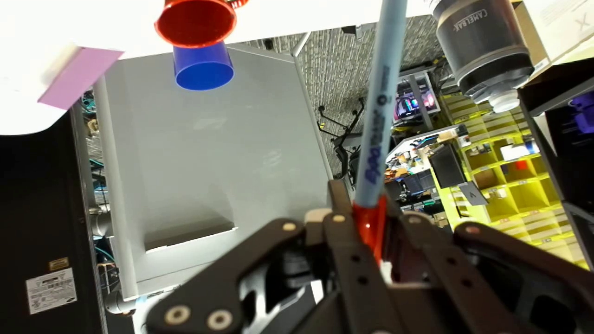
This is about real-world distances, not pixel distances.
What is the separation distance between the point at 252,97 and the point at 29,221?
3.357ft

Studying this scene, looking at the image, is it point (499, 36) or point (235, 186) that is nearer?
point (499, 36)

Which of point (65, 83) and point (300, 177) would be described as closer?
point (65, 83)

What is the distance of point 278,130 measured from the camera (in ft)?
5.233

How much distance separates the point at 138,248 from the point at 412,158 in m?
2.943

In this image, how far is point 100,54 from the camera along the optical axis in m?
0.272

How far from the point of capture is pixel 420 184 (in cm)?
416.9

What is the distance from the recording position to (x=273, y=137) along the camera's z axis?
155.3 cm

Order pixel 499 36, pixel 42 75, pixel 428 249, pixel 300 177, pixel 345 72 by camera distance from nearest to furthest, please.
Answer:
pixel 428 249
pixel 42 75
pixel 499 36
pixel 300 177
pixel 345 72

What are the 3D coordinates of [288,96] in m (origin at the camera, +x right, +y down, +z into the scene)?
(-0.047, -0.374, 1.800)

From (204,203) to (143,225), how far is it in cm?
21.7

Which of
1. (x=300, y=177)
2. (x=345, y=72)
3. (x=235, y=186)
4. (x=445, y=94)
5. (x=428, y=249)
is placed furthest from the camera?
(x=445, y=94)

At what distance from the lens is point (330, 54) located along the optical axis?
8.467ft

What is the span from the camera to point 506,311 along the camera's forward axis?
75 mm

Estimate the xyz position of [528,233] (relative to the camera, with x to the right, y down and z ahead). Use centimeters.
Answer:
(198.5, 57.1, 292.3)

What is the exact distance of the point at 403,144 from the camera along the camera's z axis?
2.829 meters

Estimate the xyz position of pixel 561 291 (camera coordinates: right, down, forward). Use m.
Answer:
(0.073, 0.035, 0.095)

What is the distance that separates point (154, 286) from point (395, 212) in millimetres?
1089

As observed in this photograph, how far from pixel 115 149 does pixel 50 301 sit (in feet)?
1.845

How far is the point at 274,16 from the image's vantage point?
22.18 inches

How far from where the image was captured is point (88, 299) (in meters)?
0.711

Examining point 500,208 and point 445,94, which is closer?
point 500,208

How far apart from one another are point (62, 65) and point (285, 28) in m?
0.408
